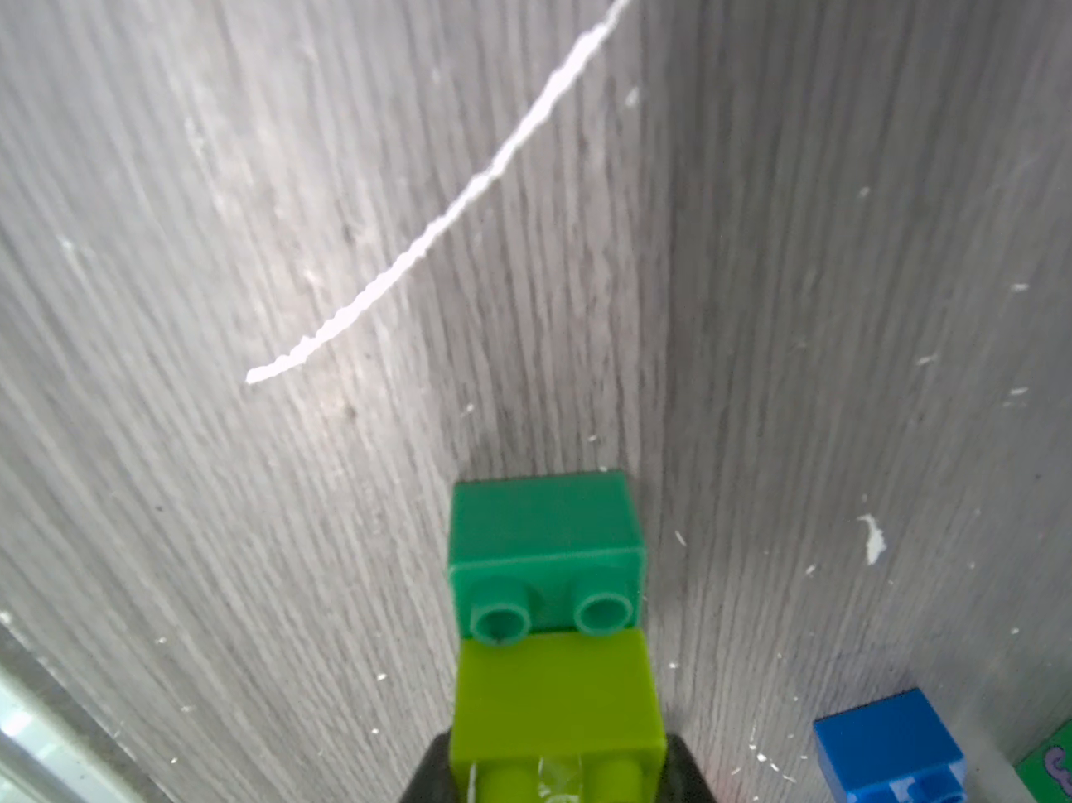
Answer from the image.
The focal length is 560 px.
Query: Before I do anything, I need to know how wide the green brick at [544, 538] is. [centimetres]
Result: Roughly 2.9 centimetres.
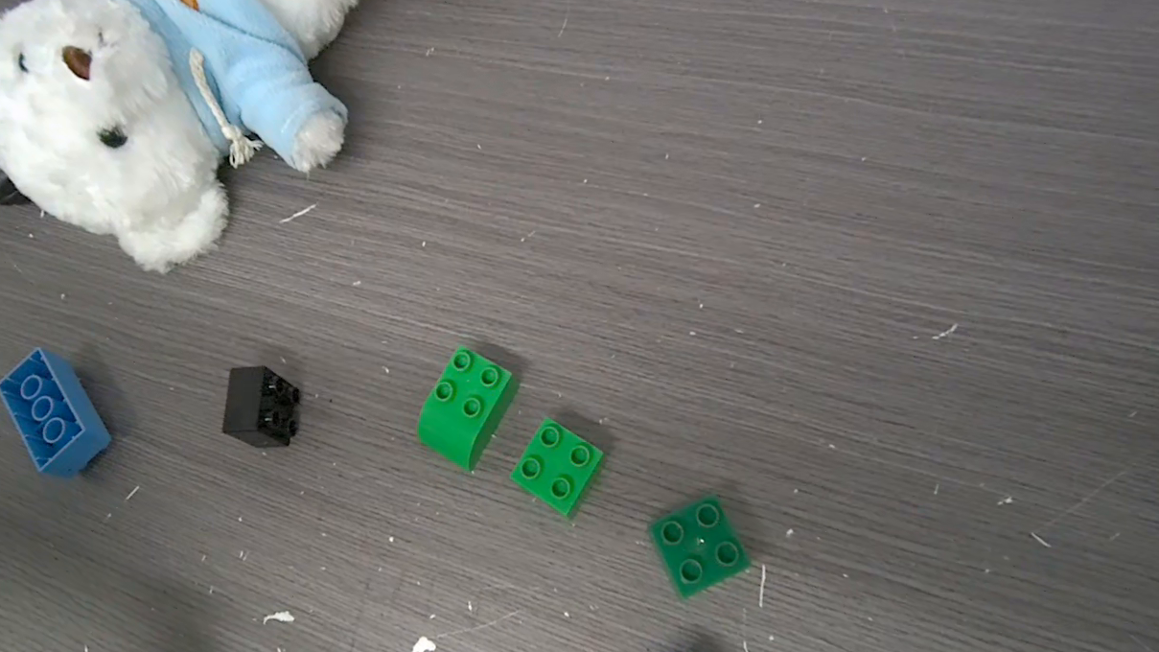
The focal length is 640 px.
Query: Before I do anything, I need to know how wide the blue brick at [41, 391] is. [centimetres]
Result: Roughly 4.1 centimetres.
